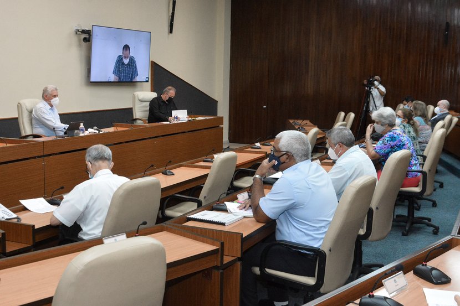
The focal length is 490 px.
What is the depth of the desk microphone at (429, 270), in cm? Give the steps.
Opposite edges: (441, 244), (441, 284)
Physical size parallel to the image plane: about 17.8 cm
Apparent size = 284 - 244 = 40 px
Distance from the camera = focal length * physical size / apparent size = 490 * 17.8 / 40 = 218.1 cm
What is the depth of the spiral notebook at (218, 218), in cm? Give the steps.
Opposite edges: (186, 218), (243, 217)
Physical size parallel to the image plane: about 35.4 cm
Apparent size = sqrt((243 - 186)^2 + (218 - 217)^2) = 57 px
Distance from the camera = focal length * physical size / apparent size = 490 * 35.4 / 57 = 304.3 cm
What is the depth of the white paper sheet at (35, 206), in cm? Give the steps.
Opposite edges: (19, 201), (56, 207)
Physical size parallel to the image plane: about 27.2 cm
Apparent size = sqrt((56 - 19)^2 + (207 - 201)^2) = 37 px
Distance from the camera = focal length * physical size / apparent size = 490 * 27.2 / 37 = 360.2 cm
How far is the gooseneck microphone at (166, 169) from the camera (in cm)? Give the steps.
Opposite edges: (169, 160), (169, 175)
Physical size parallel to the image plane: about 14.9 cm
Apparent size = 175 - 160 = 15 px
Distance from the camera = focal length * physical size / apparent size = 490 * 14.9 / 15 = 486.7 cm
